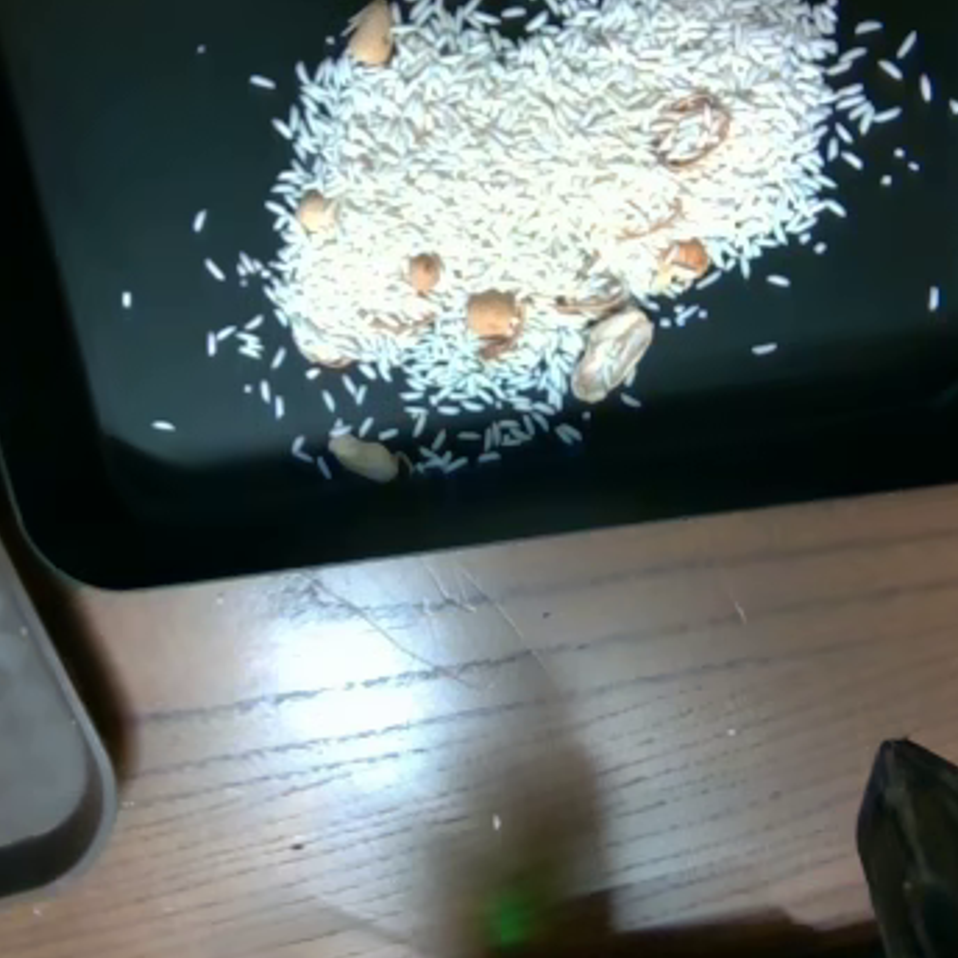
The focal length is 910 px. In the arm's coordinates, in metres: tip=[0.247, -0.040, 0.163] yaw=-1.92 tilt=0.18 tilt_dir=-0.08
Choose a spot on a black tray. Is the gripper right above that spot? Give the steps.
Black tray: at (93, 132)
Where the gripper would land: (436, 455)
Offset right in the picture ≈ -0.094 m
Offset up in the picture ≈ 0.088 m
Picture right, in the arm's axes = (cos(yaw), sin(yaw)) = (cos(-1.92), sin(-1.92)) = (-0.342, -0.940)
Picture up, in the arm's axes = (-sin(yaw), cos(yaw)) = (0.940, -0.342)
Move = offset right × picture right + offset up × picture up = -0.094 × (-0.342, -0.940) + 0.088 × (0.940, -0.342) = (0.115, 0.058) m
Target = tip + move = (0.247, -0.040) + (0.115, 0.058) = (0.362, 0.018) m
Length of the move = √(0.115² + 0.058²) = 0.129 m
Lined up (within 0.02 m)? 0.129 ≥ 0.02, so no
